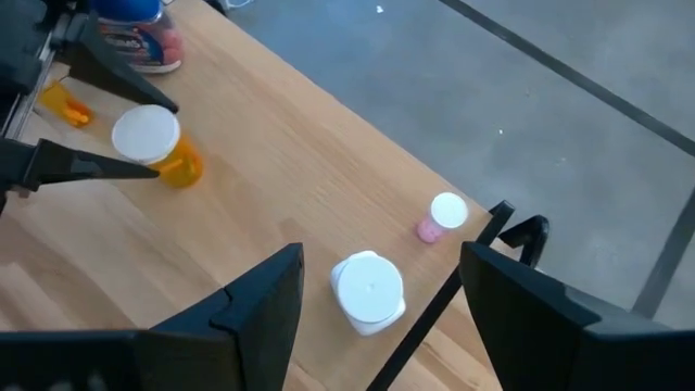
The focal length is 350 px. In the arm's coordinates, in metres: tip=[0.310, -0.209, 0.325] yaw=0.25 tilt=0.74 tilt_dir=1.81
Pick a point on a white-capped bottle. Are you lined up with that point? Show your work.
White-capped bottle: at (369, 288)
Where the gripper would land if it went straight down: (371, 294)
Error right in the image: about 0.000 m
Error up in the image: about 0.003 m
Image right, in the arm's axes = (cos(yaw), sin(yaw)) = (cos(0.25), sin(0.25)) = (0.969, 0.247)
Image up, in the arm's axes = (-sin(yaw), cos(yaw)) = (-0.247, 0.969)
Move = error right * image right + error up * image up = 0.000 * (0.969, 0.247) + 0.003 * (-0.247, 0.969) = (-0.001, 0.003) m
Target = tip + move = (0.310, -0.209) + (-0.001, 0.003) = (0.309, -0.206) m
Distance to move = sqrt((-0.001)^2 + 0.003^2) = 0.003 m
Lined up (within 0.02 m)? 0.003 < 0.02, so yes
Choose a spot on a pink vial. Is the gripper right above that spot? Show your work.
Pink vial: at (441, 217)
Where the gripper would land if it went straight down: (371, 294)
Error right in the image: about 0.051 m
Error up in the image: about 0.054 m
Image right, in the arm's axes = (cos(yaw), sin(yaw)) = (cos(0.25), sin(0.25)) = (0.969, 0.247)
Image up, in the arm's axes = (-sin(yaw), cos(yaw)) = (-0.247, 0.969)
Move = error right * image right + error up * image up = 0.051 * (0.969, 0.247) + 0.054 * (-0.247, 0.969) = (0.036, 0.065) m
Target = tip + move = (0.310, -0.209) + (0.036, 0.065) = (0.346, -0.144) m
Distance to move = sqrt(0.036^2 + 0.065^2) = 0.074 m
Lined up (within 0.02 m)? 0.074 >= 0.02, so no
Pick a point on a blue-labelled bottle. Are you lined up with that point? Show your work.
Blue-labelled bottle: at (137, 39)
Where the gripper would land if it went straight down: (371, 294)
Error right in the image: about -0.197 m
Error up in the image: about 0.214 m
Image right, in the arm's axes = (cos(yaw), sin(yaw)) = (cos(0.25), sin(0.25)) = (0.969, 0.247)
Image up, in the arm's axes = (-sin(yaw), cos(yaw)) = (-0.247, 0.969)
Move = error right * image right + error up * image up = -0.197 * (0.969, 0.247) + 0.214 * (-0.247, 0.969) = (-0.244, 0.159) m
Target = tip + move = (0.310, -0.209) + (-0.244, 0.159) = (0.066, -0.050) m
Distance to move = sqrt((-0.244)^2 + 0.159^2) = 0.291 m
Lined up (within 0.02 m)? 0.291 >= 0.02, so no
